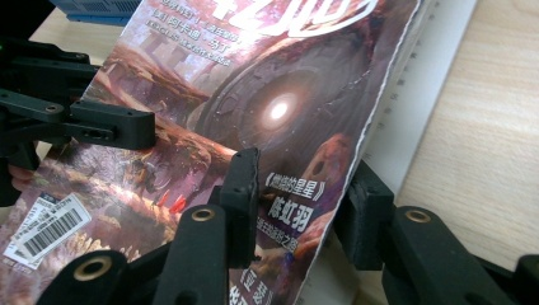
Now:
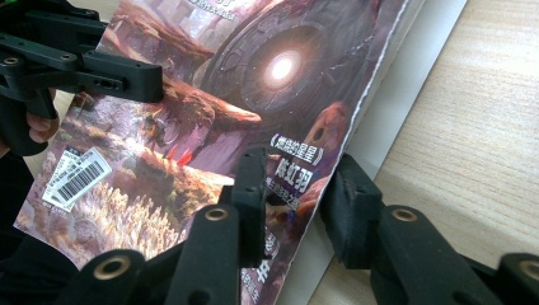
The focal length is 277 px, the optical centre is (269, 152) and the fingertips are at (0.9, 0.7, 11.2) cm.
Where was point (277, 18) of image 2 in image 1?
[274, 65]
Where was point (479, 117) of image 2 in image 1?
[482, 171]
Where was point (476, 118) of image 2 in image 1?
[478, 172]
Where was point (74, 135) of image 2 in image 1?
[51, 180]
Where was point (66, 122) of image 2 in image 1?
[44, 166]
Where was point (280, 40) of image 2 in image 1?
[277, 84]
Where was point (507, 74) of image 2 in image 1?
[503, 130]
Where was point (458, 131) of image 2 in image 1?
[462, 184]
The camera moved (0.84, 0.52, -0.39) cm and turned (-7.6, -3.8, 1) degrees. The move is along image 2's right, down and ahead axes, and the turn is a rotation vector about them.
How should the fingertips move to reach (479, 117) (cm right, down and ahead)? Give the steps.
Match in image 1: (482, 171)
Lens distortion: small
With the camera's turn undone = (482, 171) rotated by (7.6, 3.8, -1) degrees = (513, 130)
Parallax in x = 513 − 479 = 34 px
Pixels from centre = 513 − 269 = 244 px
Depth = (focal length × move right − pixels from centre × move ahead) ÷ parallax = (277 × 0.84 − 244 × (-0.39)) ÷ 34 = (232.68 − (-95.16)) ÷ 34 = 327.84 ÷ 34 = 9.6 cm
Right of the camera = (x − centre x) × depth ÷ focal length = (479 − 269) × 9.6 ÷ 277 = 7.3 cm
Down from the camera = (y − centre y) × depth ÷ focal length = (117 − 152) × 9.6 ÷ 277 = -1.2 cm
Offset = (right, down, depth) − fingertips = (7.3, -1.2, 9.6) − (0.9, 0.7, 11.2) = (6.4, -1.9, -1.6) cm
Between the fingers? no
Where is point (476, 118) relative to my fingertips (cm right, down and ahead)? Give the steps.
Match in image 1: (478, 172)
Lens distortion: small
With the camera's turn undone = (478, 172) rotated by (7.6, 3.8, -1) degrees = (508, 131)
Parallax in x = 508 − 476 = 32 px
Pixels from centre = 508 − 269 = 239 px
Depth = (focal length × move right − pixels from centre × move ahead) ÷ parallax = (277 × 0.84 − 239 × (-0.39)) ÷ 32 = (232.68 − (-93.21)) ÷ 32 = 325.89 ÷ 32 = 10.2 cm
Right of the camera = (x − centre x) × depth ÷ focal length = (476 − 269) × 10.2 ÷ 277 = 7.6 cm
Down from the camera = (y − centre y) × depth ÷ focal length = (118 − 152) × 10.2 ÷ 277 = -1.3 cm
Offset = (right, down, depth) − fingertips = (7.6, -1.3, 10.2) − (0.9, 0.7, 11.2) = (6.7, -2.0, -1.0) cm
Between the fingers? no
